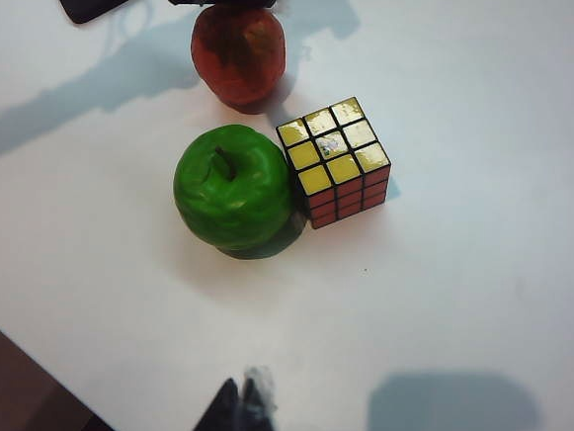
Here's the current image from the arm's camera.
**Question:** Tell me which of the green apple and the wrinkled orange-red fruit is more distant from the lens.
**Answer:** That would be the wrinkled orange-red fruit.

**Question:** narrower than 0.1m, the green apple? Return a boolean.
**Answer:** True

